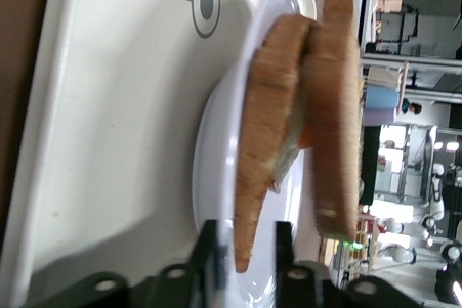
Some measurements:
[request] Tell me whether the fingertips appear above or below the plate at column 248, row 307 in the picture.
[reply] above
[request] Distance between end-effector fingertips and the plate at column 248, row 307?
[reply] 47 millimetres
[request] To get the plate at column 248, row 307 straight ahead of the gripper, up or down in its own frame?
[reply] down
